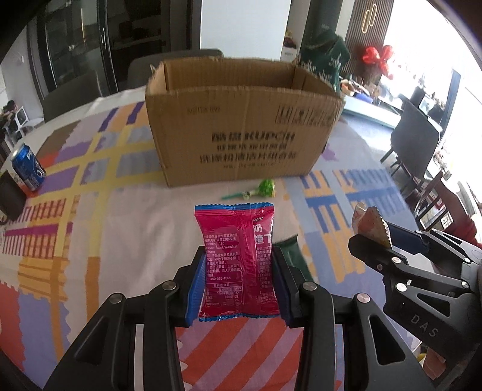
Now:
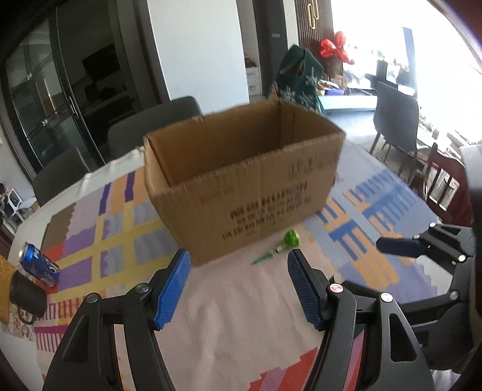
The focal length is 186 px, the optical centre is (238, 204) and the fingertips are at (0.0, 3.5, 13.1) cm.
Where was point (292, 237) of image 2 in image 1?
[267, 184]
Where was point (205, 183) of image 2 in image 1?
[195, 95]
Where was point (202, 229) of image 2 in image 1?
[182, 142]
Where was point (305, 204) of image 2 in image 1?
[288, 159]
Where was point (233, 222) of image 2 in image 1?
[213, 146]
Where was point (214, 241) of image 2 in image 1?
[191, 162]
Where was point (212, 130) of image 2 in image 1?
[224, 71]
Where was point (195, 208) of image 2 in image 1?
[180, 116]
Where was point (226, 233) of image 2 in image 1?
[203, 156]
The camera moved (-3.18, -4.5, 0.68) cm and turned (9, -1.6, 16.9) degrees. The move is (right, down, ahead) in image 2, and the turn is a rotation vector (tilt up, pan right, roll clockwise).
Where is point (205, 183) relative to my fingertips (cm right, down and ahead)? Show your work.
In image 1: (195, 95)
Lens distortion: too large to triangulate
Depth: about 15.7 cm
Right of the camera = (x - centre x) * depth / focal length = (205 - 238) * 15.7 / 186 = -2.8 cm
Down from the camera = (y - centre y) * depth / focal length = (183 - 204) * 15.7 / 186 = -1.8 cm
Offset = (right, down, depth) - fingertips = (-2.8, -1.8, 15.7) - (0.0, 3.5, 13.1) = (-2.8, -5.3, 2.6) cm
Would the fingertips close on that exact spot? no
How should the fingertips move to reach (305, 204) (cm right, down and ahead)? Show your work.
In image 1: (288, 159)
Lens distortion: too large to triangulate
Depth: about 25.5 cm
Right of the camera: about 9.5 cm
Down from the camera: about 0.1 cm
Offset = (right, down, depth) - fingertips = (9.5, 0.1, 25.5) - (0.0, 3.5, 13.1) = (9.5, -3.4, 12.4) cm
Would the fingertips close on that exact spot? no
